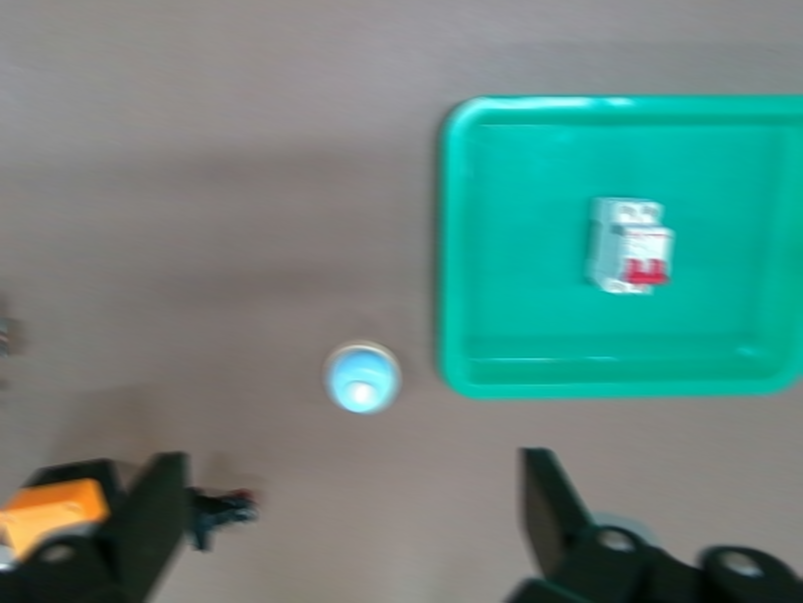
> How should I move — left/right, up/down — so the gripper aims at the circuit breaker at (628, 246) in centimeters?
Move 19.8 centimetres right and 3.4 centimetres up.
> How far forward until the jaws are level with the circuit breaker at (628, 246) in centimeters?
Roughly 27.9 centimetres ahead of the tips.
